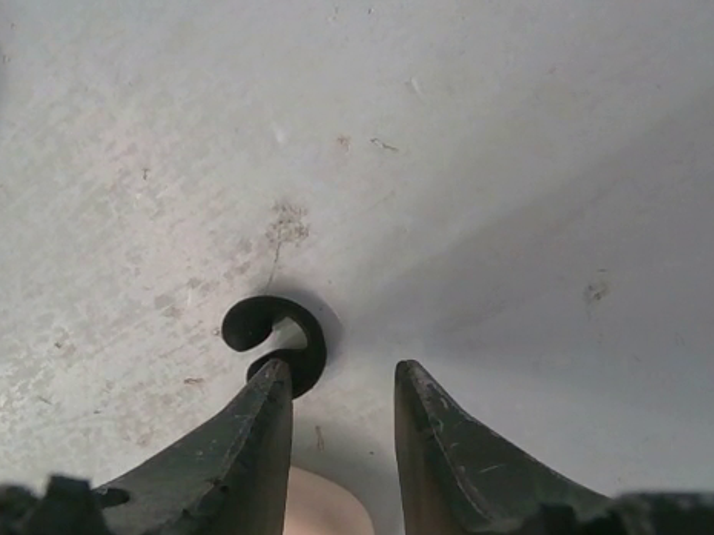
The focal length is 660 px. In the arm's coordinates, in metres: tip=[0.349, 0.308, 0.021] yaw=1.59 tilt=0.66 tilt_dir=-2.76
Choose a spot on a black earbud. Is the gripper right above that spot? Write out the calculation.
Black earbud: at (258, 314)
Where the gripper would land: (355, 351)
Gap right in the picture ~ -0.024 m
Gap up in the picture ~ 0.008 m
Picture right, in the arm's axes = (cos(yaw), sin(yaw)) = (cos(1.59), sin(1.59)) = (-0.019, 1.000)
Picture up, in the arm's axes = (-sin(yaw), cos(yaw)) = (-1.000, -0.019)
Move = gap right * picture right + gap up * picture up = -0.024 * (-0.019, 1.000) + 0.008 * (-1.000, -0.019) = (-0.008, -0.024) m
New position = tip + move = (0.349, 0.308) + (-0.008, -0.024) = (0.341, 0.284) m
Distance to move = sqrt((-0.008)**2 + (-0.024)**2) = 0.025 m
Lined up (within 0.02 m)? 0.025 >= 0.02, so no
